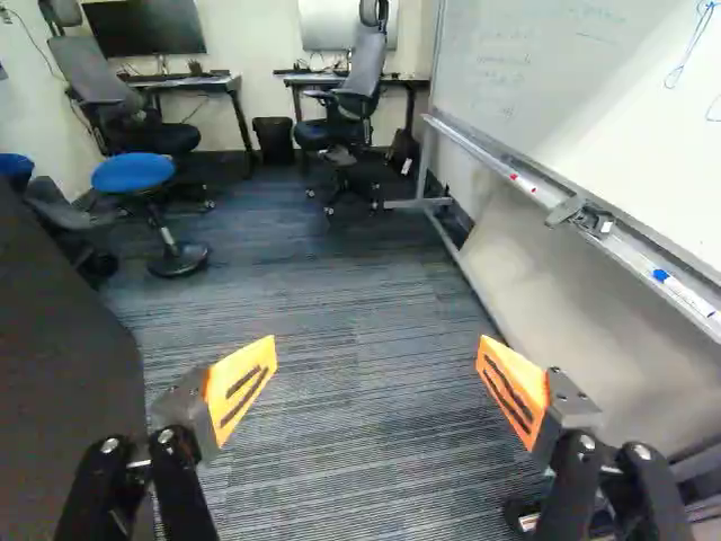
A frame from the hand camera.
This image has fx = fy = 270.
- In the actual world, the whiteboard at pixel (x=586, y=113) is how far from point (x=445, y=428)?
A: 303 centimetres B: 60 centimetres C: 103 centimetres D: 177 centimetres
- C
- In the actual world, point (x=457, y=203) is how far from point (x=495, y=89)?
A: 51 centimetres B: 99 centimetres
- B
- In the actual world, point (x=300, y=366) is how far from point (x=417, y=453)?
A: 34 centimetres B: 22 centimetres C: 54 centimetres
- C
